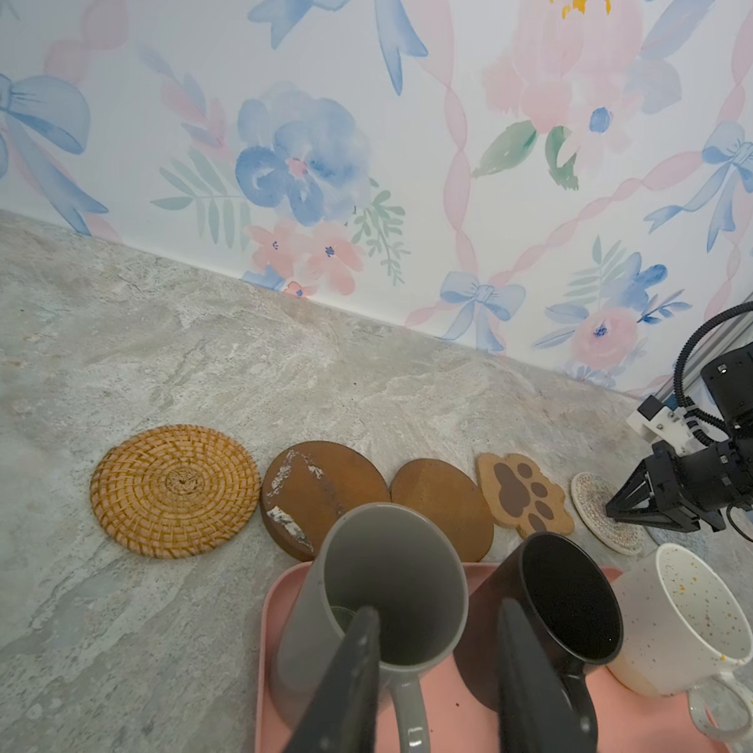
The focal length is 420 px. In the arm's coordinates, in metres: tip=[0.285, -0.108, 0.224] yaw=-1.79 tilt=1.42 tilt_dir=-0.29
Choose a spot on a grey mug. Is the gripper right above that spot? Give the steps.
Grey mug: at (388, 563)
Going straight down, the gripper lands: below the picture
Gap right in the picture ≈ 0.038 m
Gap up in the picture ≈ 0.105 m
Picture right, in the arm's axes = (cos(yaw), sin(yaw)) = (cos(-1.79), sin(-1.79)) = (-0.217, -0.976)
Picture up, in the arm's axes = (-sin(yaw), cos(yaw)) = (0.976, -0.217)
Move = gap right × picture right + gap up × picture up = 0.038 × (-0.217, -0.976) + 0.105 × (0.976, -0.217) = (0.094, -0.060) m
Goal = tip + move = (0.285, -0.108) + (0.094, -0.060) = (0.379, -0.168) m
Distance to move = √(0.094² + (-0.060)²) = 0.112 m
Lined up (within 0.02 m)? 0.112 ≥ 0.02, so no
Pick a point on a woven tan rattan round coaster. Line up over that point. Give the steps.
Woven tan rattan round coaster: at (174, 487)
Going straight down, the gripper lands: below the picture
Gap right in the picture ≈ -0.105 m
Gap up in the picture ≈ 0.163 m
Picture right, in the arm's axes = (cos(yaw), sin(yaw)) = (cos(-1.79), sin(-1.79)) = (-0.217, -0.976)
Picture up, in the arm's axes = (-sin(yaw), cos(yaw)) = (0.976, -0.217)
Move = gap right × picture right + gap up × picture up = -0.105 × (-0.217, -0.976) + 0.163 × (0.976, -0.217) = (0.182, 0.067) m
Goal = tip + move = (0.285, -0.108) + (0.182, 0.067) = (0.467, -0.041) m
Distance to move = √(0.182² + 0.067²) = 0.194 m
Lined up before the move (within 0.02 m)? 0.194 ≥ 0.02, so no
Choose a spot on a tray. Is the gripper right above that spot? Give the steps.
Tray: at (643, 725)
Going straight down, the gripper lands: below the picture
Gap right in the picture ≈ 0.297 m
Gap up in the picture ≈ 0.077 m
Picture right, in the arm's axes = (cos(yaw), sin(yaw)) = (cos(-1.79), sin(-1.79)) = (-0.217, -0.976)
Picture up, in the arm's axes = (-sin(yaw), cos(yaw)) = (0.976, -0.217)
Move = gap right × picture right + gap up × picture up = 0.297 × (-0.217, -0.976) + 0.077 × (0.976, -0.217) = (0.011, -0.307) m
Goal = tip + move = (0.285, -0.108) + (0.011, -0.307) = (0.296, -0.415) m
Distance to move = √(0.011² + (-0.307)²) = 0.307 m
Lined up (within 0.02 m)? 0.307 ≥ 0.02, so no
